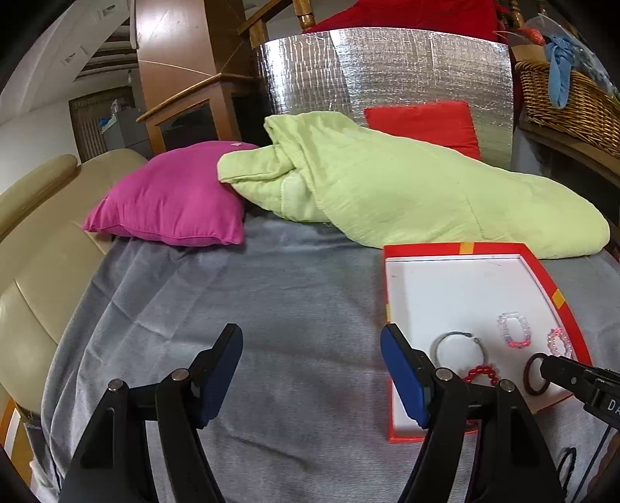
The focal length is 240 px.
The camera's distance to pixel [131, 263] comes out to 412 mm.
The estimated depth of the silver foil panel seen at [387, 69] from the camera is 609 mm.
By my estimate, the red cushion seen at [422, 124] is 657 mm from the camera.
Seen from the camera, the white floor seen at [457, 279] lies at a depth of 293 mm.
Looking at the green quilt seen at [407, 190] and the magenta pillow seen at [170, 197], the camera sits closer to the green quilt.
